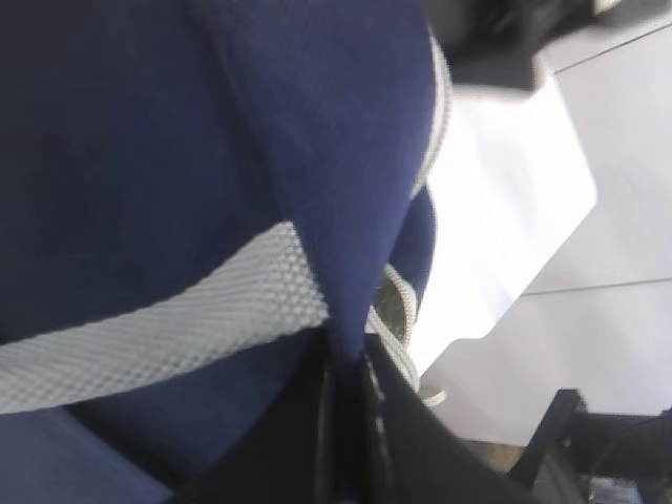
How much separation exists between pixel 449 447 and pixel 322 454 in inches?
0.71

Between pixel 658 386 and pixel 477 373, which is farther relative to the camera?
pixel 477 373

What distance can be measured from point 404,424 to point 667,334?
81.3cm

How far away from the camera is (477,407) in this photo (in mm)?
1269

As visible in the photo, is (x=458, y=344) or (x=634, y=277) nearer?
(x=634, y=277)

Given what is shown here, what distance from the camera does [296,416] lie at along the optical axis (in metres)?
0.082

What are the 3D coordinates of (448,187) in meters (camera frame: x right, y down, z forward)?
(0.112, -0.047, 0.512)

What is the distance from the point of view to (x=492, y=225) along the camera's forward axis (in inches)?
21.84

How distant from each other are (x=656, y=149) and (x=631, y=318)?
0.895ft

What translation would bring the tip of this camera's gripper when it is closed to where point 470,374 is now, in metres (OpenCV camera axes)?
(0.312, 0.294, 1.088)

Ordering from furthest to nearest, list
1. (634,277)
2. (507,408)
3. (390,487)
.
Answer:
1. (507,408)
2. (634,277)
3. (390,487)

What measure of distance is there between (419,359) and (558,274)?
0.476 meters

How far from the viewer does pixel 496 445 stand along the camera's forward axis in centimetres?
135.0

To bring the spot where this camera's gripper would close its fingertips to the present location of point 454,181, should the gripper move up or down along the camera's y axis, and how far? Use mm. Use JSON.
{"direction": "up", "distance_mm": 85}

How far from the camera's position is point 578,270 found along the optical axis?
798 mm

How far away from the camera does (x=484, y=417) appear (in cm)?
127.2

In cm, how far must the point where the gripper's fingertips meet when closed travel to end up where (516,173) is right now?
53.4

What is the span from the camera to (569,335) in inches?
34.74

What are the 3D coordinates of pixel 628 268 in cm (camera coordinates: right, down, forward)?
(41.3, 4.8, 73.5)

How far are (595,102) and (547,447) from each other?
1.368 feet

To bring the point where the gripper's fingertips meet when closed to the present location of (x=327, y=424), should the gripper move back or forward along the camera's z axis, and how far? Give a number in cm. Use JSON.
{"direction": "back", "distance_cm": 4.0}

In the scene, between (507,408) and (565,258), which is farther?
(507,408)

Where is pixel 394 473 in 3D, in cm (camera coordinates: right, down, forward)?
(0.7, 3.1, 6.6)

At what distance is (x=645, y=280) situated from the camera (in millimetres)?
725

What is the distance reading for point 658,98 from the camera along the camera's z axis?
23.60 inches

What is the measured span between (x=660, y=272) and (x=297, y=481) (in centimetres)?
77.8

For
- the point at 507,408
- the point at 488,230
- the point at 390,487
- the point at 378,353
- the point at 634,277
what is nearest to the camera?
the point at 390,487
